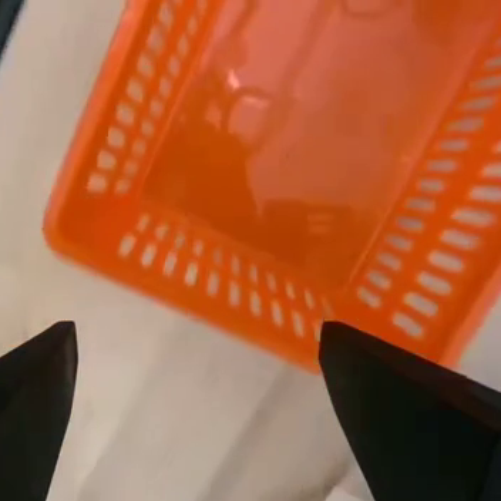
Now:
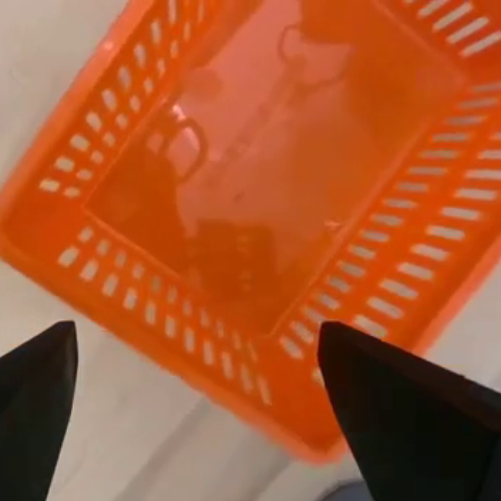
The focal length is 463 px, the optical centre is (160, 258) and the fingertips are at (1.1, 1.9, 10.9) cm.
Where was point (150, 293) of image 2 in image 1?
[213, 267]
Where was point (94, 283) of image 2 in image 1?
[155, 267]
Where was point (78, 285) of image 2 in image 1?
[141, 271]
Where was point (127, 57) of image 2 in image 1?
[143, 46]
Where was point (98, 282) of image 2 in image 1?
[160, 265]
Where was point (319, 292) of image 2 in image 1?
[390, 237]
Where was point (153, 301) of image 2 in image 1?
[216, 273]
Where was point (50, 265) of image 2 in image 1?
[110, 257]
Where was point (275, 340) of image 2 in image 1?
[351, 293]
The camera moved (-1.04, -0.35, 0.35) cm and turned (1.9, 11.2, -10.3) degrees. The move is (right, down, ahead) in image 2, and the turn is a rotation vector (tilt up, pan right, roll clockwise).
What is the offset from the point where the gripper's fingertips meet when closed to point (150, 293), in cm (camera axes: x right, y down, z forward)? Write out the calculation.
Same point in image 1: (213, 267)
Lens distortion: small
With the camera's turn undone = (213, 267) rotated by (-1.9, -11.2, 10.3) degrees = (119, 283)
Shift in x = 119 - 150 = -31 px
Pixels from centre = 119 - 160 = -41 px
Depth = (focal length · move right - pixels from centre · move ahead) / shift = (463 · (-1.04) - (-41) · 0.35) / (-31) = (-481.52 - (-14.35)) / (-31) = -467.17 / (-31) = 15.1 cm
Right of the camera = (x - centre x) · depth / focal length = (150 - 160) · 15.1 / 463 = -0.3 cm
Down from the camera = (y - centre y) · depth / focal length = (293 - 258) · 15.1 / 463 = 1.1 cm
Offset = (right, down, depth) - fingertips = (-0.3, 1.1, 15.1) - (1.1, 1.9, 10.9) = (-1.4, -0.8, 4.2) cm
If I closed now, would that point be between the fingertips? no
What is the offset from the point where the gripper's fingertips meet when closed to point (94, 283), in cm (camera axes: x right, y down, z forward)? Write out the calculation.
Same point in image 1: (155, 267)
Lens distortion: small
With the camera's turn undone = (155, 267) rotated by (-1.9, -11.2, 10.3) degrees = (61, 273)
Shift in x = 61 - 94 = -33 px
Pixels from centre = 61 - 160 = -99 px
Depth = (focal length · move right - pixels from centre · move ahead) / shift = (463 · (-1.04) - (-99) · 0.35) / (-33) = (-481.52 - (-34.65)) / (-33) = -446.87 / (-33) = 13.5 cm
Right of the camera = (x - centre x) · depth / focal length = (94 - 160) · 13.5 / 463 = -1.9 cm
Down from the camera = (y - centre y) · depth / focal length = (283 - 258) · 13.5 / 463 = 0.7 cm
Offset = (right, down, depth) - fingertips = (-1.9, 0.7, 13.5) - (1.1, 1.9, 10.9) = (-3.0, -1.2, 2.6) cm
If I closed now, would that point be between the fingertips? no
